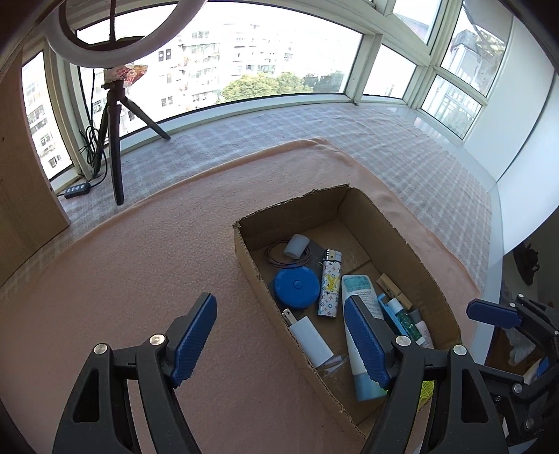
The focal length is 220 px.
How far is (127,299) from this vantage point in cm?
20.7

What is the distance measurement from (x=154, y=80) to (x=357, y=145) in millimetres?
521

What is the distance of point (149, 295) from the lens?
0.218 metres

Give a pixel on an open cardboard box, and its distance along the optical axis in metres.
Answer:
(245, 251), 0.201 metres

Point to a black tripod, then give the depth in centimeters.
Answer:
[115, 140], 23.8 centimeters

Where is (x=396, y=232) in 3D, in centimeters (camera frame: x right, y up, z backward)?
(14.6, 0.5, -24.5)

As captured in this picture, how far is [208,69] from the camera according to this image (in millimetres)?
381

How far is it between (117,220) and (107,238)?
35 mm

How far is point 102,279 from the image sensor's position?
0.211 meters

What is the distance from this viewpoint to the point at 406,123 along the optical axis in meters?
0.774

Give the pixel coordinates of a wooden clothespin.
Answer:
(394, 288)

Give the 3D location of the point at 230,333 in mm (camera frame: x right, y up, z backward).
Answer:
(-55, -106, -213)

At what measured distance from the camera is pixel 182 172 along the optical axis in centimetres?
34.5

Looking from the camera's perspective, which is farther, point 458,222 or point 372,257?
point 458,222

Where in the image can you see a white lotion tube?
(351, 350)

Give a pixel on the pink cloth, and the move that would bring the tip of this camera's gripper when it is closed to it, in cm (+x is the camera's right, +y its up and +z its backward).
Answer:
[140,262], offset (-18.5, 0.0, -10.8)

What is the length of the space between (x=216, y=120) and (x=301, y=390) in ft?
1.873

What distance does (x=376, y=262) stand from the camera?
0.282 metres

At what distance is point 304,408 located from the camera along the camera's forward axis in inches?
6.87

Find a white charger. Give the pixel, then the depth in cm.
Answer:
(310, 338), 18.9 cm

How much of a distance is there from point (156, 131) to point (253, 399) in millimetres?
490

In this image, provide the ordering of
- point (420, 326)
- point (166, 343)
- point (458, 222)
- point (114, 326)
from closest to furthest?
1. point (166, 343)
2. point (114, 326)
3. point (420, 326)
4. point (458, 222)
